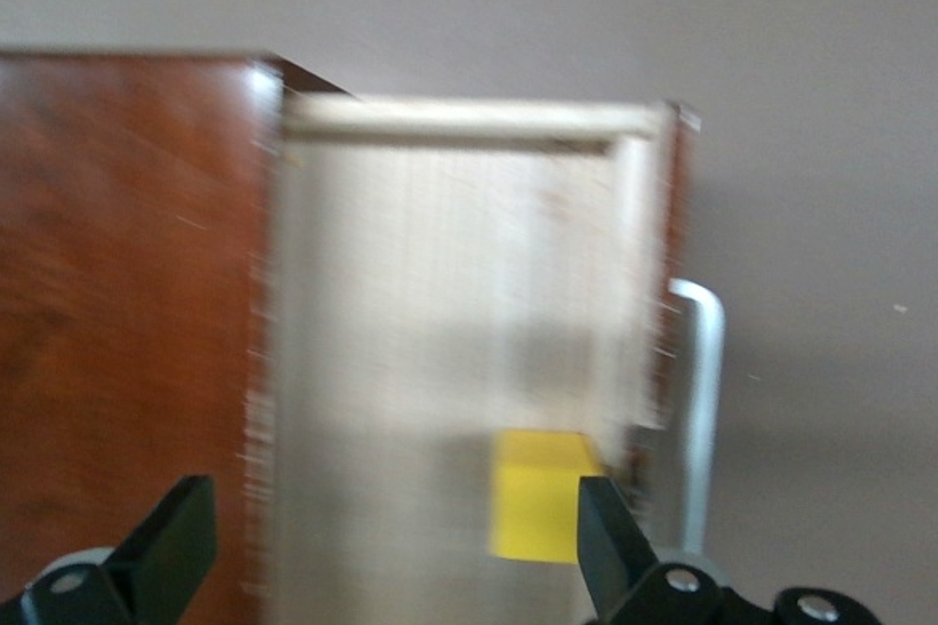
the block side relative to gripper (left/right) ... Right
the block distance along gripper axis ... 5.1 inches
